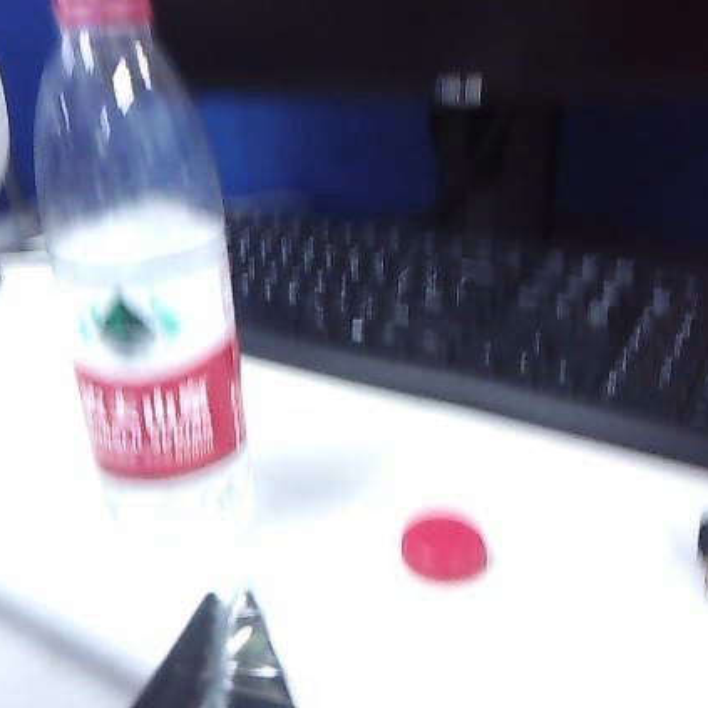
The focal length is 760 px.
width across the red cap at <442, 541> (cm) = 3
the black keyboard depth (from camera) (cm) = 36
viewer distance to the red cap at <442, 541> (cm) = 28
